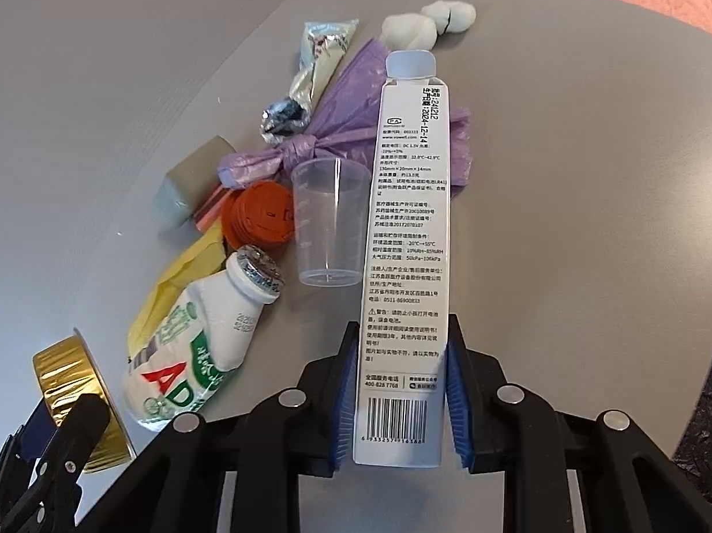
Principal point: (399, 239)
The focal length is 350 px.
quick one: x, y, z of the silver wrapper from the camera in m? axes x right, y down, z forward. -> -0.062, -0.160, 0.247
